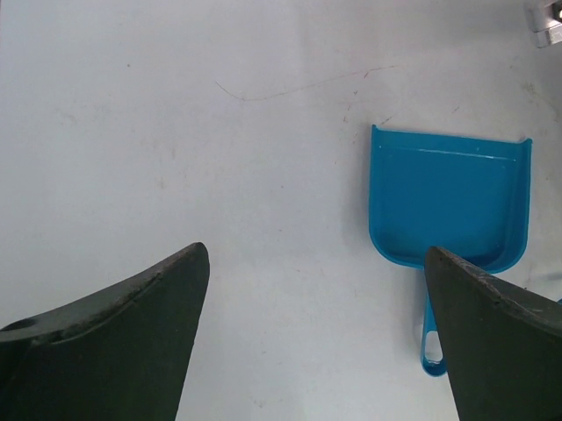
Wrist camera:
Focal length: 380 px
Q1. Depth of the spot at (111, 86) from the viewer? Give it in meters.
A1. Around 0.383 meters.

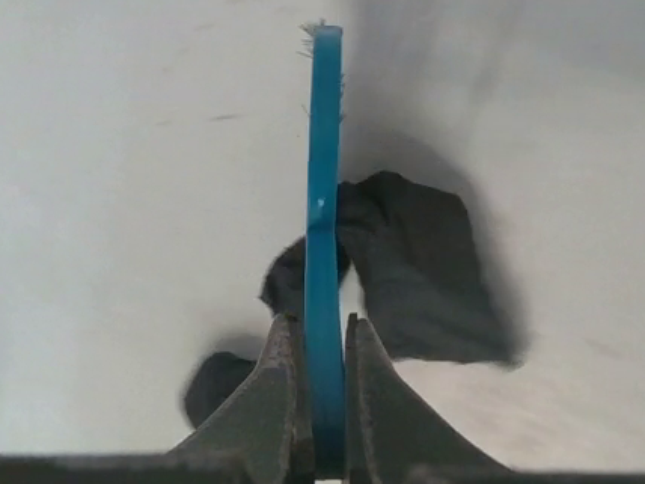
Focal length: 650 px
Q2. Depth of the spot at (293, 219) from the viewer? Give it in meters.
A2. Around 0.270 meters.

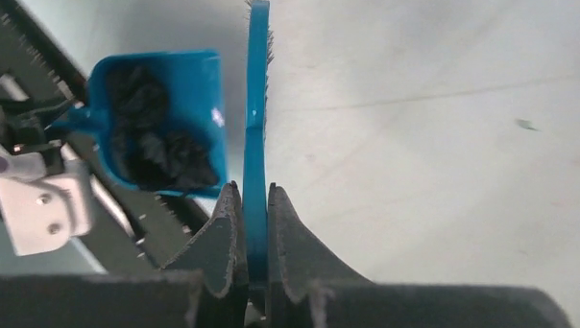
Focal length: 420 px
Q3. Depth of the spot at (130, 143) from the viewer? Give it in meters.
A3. Around 0.344 meters.

